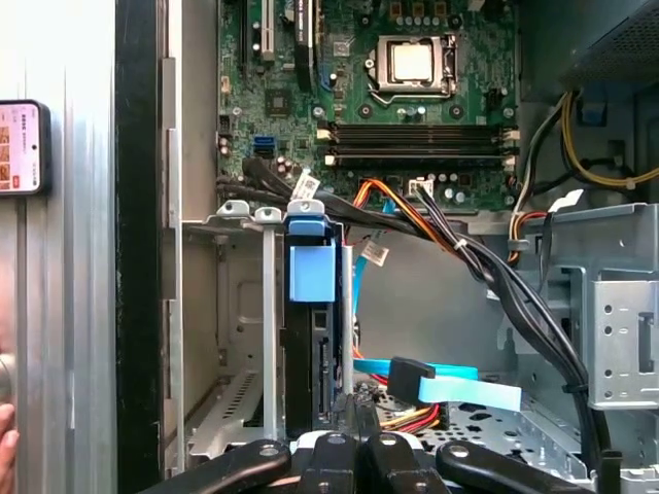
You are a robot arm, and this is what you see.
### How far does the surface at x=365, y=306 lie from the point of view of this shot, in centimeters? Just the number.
35

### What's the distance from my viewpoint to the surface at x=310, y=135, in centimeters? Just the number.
33

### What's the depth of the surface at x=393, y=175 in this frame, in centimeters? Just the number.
32

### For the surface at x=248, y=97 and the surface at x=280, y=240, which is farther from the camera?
surface at x=248, y=97

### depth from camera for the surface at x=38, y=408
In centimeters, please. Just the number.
34

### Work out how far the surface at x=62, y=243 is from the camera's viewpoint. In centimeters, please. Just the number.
34

